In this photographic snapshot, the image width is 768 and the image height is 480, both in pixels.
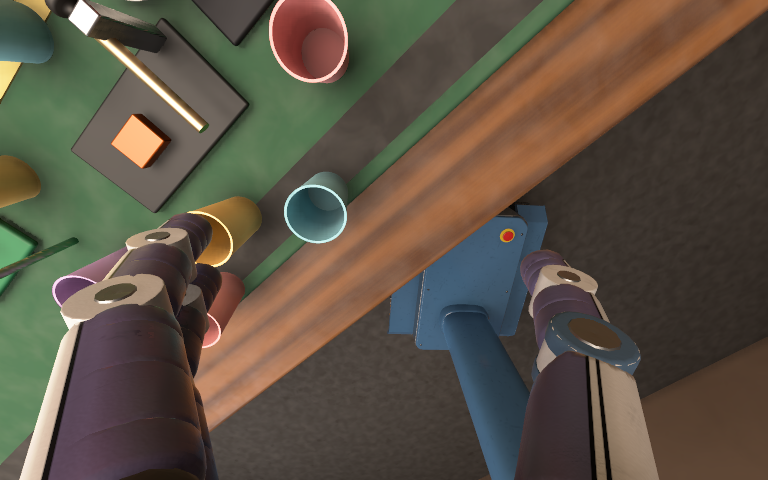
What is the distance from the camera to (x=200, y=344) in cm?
9.4

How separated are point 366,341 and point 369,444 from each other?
2.739 feet

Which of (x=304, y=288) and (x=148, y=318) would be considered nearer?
(x=148, y=318)

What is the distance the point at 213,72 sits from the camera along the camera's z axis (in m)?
0.289

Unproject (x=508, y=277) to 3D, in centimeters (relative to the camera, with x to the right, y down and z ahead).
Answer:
(43.1, 13.0, 100.8)

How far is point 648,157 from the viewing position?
3.684 feet

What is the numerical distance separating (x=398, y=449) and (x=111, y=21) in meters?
2.215

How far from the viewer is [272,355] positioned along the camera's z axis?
48.0 centimetres

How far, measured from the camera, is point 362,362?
151.3 centimetres

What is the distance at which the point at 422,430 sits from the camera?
5.791ft

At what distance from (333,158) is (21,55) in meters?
0.287

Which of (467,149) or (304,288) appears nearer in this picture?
(467,149)

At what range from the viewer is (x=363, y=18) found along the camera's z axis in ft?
0.932

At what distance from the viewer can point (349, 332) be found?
1427mm

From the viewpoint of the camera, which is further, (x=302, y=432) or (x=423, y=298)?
(x=302, y=432)

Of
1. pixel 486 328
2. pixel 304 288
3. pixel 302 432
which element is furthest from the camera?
pixel 302 432

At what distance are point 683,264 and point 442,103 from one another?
5.506 ft

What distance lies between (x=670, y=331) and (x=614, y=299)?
425mm

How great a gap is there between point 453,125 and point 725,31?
301mm

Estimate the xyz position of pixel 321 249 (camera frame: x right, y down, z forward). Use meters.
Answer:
(-0.086, 0.013, 0.403)

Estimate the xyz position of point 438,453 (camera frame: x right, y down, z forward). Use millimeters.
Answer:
(350, 1370, 1869)

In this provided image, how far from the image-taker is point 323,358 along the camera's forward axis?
1.491 meters

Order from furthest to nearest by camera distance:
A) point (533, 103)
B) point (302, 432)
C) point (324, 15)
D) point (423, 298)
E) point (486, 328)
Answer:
point (302, 432), point (423, 298), point (486, 328), point (533, 103), point (324, 15)
